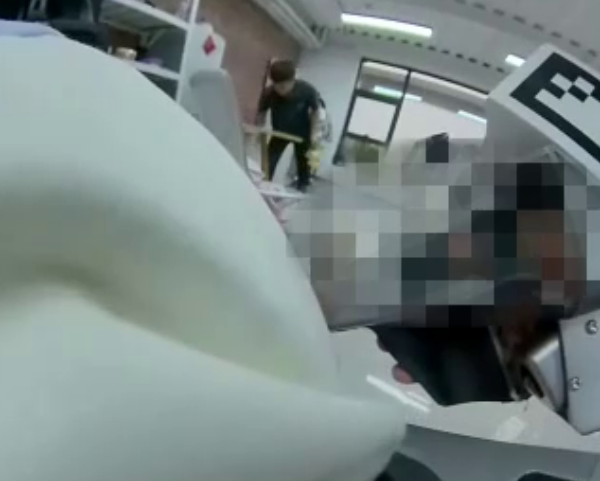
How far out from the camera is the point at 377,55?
16.951ft

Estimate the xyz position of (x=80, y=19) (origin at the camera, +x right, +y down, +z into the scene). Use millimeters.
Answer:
(-743, -858, 722)

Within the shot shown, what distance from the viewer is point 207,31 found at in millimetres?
2235

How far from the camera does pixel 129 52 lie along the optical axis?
1.657m

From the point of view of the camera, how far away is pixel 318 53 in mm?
5405

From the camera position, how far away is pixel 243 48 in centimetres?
375.5

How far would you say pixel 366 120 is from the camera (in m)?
5.659

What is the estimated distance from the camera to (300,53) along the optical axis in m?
5.462

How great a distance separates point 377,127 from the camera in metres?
5.638

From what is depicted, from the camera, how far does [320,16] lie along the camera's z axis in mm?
4461
